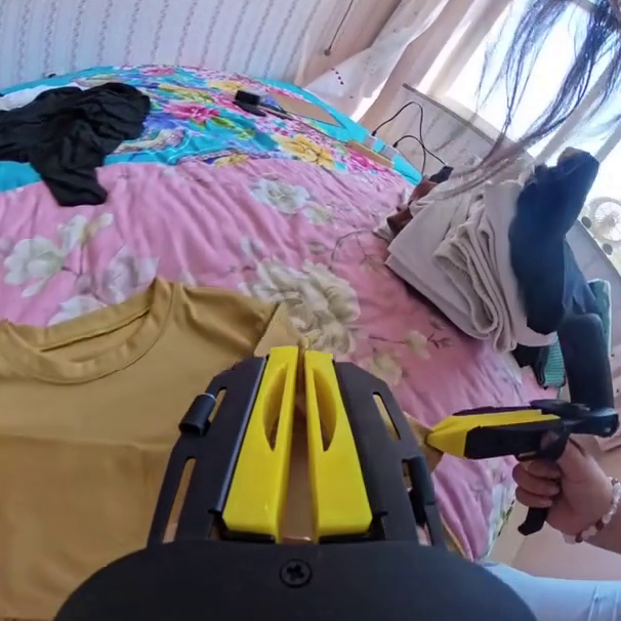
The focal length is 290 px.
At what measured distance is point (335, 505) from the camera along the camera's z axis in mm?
59

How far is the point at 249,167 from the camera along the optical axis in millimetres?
630

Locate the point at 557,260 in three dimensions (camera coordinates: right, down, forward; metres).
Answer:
(0.375, -0.087, 0.342)

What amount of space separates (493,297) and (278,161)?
595 mm

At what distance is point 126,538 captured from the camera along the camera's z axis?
0.163m

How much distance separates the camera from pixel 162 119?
67.4cm

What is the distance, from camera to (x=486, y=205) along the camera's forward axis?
1.339 feet

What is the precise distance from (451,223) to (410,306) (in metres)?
0.177

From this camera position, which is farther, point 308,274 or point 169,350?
point 308,274

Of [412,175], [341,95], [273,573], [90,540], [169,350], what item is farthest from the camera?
[341,95]

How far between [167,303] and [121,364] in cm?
9.5

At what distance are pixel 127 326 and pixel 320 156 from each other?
2.629 feet

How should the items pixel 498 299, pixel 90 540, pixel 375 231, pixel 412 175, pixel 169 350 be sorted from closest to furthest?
pixel 90 540, pixel 169 350, pixel 498 299, pixel 375 231, pixel 412 175

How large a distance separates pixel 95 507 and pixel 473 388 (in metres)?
0.566

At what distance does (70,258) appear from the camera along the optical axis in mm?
309

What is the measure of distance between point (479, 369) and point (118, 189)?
0.742 m

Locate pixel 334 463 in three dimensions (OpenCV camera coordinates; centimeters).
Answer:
(0.7, 4.0, 6.9)

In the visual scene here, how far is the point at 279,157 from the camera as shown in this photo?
72.1 centimetres

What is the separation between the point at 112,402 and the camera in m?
0.235

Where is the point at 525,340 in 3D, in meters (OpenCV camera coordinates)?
(0.399, 0.045, 0.447)

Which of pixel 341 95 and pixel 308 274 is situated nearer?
pixel 308 274

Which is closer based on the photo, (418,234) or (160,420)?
(160,420)

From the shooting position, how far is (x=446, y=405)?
1.335ft
